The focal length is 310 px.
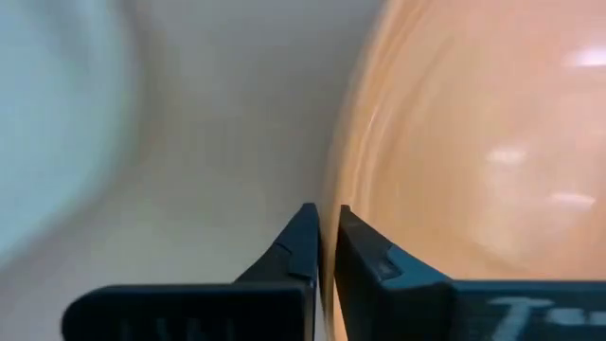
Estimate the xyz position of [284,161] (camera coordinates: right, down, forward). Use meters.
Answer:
(-0.009, -0.005, 0.169)

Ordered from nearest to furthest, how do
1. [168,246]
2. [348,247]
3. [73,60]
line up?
[348,247], [73,60], [168,246]

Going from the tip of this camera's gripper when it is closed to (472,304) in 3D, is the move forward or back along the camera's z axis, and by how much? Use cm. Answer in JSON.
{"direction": "back", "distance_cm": 7.4}

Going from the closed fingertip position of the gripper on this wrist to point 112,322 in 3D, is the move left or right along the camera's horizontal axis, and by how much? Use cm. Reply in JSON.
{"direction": "left", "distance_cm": 3.3}

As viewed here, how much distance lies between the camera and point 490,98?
144 mm

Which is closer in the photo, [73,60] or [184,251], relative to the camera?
[73,60]

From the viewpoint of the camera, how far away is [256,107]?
0.160 metres

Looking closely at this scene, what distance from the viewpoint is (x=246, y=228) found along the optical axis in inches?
7.07

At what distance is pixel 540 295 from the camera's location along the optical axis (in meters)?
0.035

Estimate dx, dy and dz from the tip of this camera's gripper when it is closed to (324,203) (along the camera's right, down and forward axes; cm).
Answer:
(0.2, 0.0, 6.7)

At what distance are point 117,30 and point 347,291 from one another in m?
0.153

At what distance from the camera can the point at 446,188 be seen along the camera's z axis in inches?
5.82

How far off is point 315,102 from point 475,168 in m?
0.086

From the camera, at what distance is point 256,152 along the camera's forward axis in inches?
6.57

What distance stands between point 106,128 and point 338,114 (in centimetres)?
12.0

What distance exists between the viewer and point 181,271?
0.603 feet

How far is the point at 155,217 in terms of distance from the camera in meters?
0.172

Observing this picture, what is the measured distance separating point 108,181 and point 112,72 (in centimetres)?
5.7

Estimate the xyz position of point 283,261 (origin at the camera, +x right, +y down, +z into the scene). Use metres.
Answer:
(-0.004, 0.020, 0.067)

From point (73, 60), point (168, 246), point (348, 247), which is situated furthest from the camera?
point (168, 246)

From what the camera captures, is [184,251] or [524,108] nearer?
[524,108]

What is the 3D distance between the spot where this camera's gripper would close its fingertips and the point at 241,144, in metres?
0.077

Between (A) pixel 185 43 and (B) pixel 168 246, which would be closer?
(A) pixel 185 43

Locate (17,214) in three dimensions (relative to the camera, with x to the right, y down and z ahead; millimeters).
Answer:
(-154, 24, 165)

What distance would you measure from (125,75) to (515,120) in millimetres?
191

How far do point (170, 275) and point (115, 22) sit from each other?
13.9 centimetres

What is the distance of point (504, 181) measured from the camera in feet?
0.498
